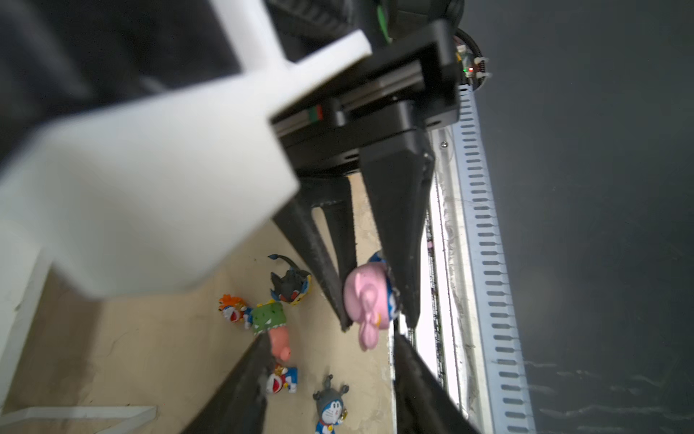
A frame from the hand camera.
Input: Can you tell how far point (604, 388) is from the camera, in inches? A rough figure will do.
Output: 9 in
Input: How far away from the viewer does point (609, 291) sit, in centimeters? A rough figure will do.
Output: 26 cm
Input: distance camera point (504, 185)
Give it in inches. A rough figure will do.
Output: 13 in
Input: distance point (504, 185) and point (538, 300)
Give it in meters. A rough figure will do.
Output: 0.14 m
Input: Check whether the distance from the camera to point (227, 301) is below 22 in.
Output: Yep
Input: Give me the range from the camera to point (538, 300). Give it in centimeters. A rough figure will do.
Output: 27 cm
